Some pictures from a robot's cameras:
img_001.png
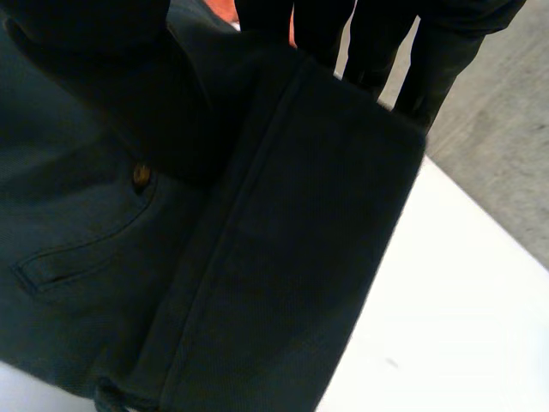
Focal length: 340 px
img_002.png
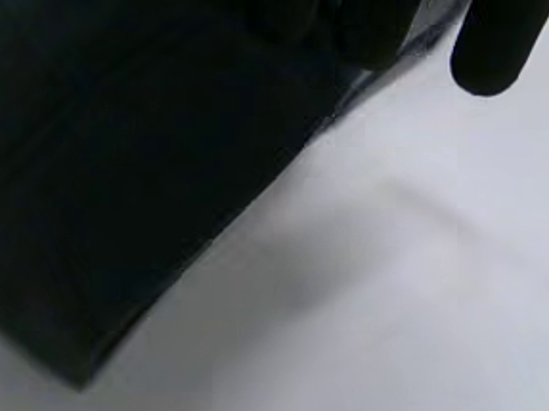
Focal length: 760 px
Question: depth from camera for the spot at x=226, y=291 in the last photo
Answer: 8 inches.

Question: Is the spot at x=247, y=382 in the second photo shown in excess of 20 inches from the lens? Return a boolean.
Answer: False

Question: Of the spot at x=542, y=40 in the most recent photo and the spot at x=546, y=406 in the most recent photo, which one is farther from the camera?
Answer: The spot at x=542, y=40 in the most recent photo.

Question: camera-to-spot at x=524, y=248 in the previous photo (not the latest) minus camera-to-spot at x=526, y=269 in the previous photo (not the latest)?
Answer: 3 inches.

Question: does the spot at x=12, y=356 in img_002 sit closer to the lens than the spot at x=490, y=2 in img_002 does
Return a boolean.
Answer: False

